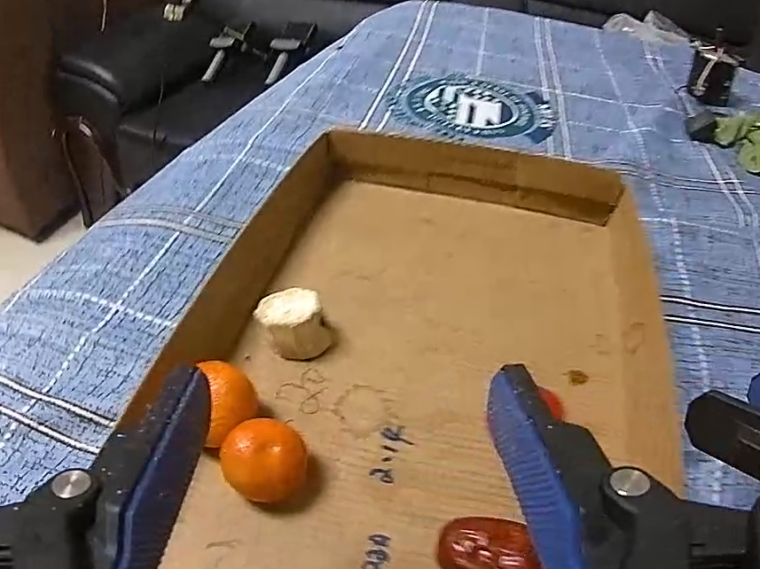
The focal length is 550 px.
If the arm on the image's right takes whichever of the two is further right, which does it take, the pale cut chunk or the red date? the red date
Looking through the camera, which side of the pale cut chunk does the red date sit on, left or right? right
